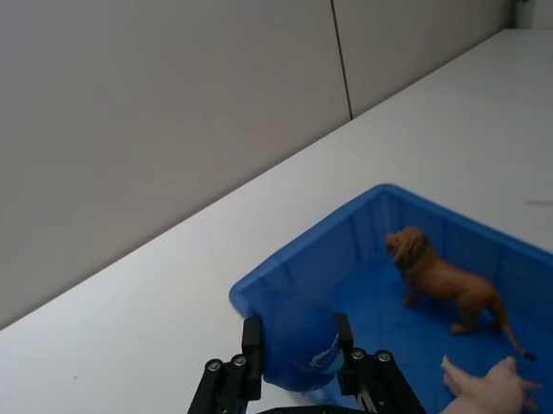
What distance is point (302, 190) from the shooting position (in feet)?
1.611

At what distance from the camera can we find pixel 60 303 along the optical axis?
1.433 feet

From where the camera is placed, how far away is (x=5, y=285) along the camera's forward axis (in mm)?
419

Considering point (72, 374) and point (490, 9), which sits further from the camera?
point (490, 9)

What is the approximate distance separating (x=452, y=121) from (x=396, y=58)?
0.555ft

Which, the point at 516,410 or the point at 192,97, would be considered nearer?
the point at 516,410

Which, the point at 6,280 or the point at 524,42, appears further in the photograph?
the point at 524,42

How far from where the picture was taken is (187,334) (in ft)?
1.167

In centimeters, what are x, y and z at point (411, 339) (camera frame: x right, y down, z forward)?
(10.5, 10.3, 28.9)

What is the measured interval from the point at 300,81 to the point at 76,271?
1.292 ft

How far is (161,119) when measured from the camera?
0.448m

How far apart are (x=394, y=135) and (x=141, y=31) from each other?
14.08 inches

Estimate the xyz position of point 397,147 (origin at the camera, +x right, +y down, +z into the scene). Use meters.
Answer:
(0.167, -0.083, 0.513)

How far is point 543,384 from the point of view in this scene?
9.49 inches

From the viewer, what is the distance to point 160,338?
1.180 ft

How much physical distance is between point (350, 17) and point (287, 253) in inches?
16.20

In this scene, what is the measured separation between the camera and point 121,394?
322mm

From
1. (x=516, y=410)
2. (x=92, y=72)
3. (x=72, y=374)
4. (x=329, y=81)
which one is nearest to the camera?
(x=516, y=410)

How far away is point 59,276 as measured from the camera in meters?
0.449

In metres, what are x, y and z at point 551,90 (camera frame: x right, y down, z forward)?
(0.389, -0.165, 0.520)

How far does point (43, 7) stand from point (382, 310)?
418 mm

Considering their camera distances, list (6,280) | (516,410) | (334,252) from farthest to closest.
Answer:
1. (6,280)
2. (334,252)
3. (516,410)

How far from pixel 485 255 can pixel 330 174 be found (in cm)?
25.8
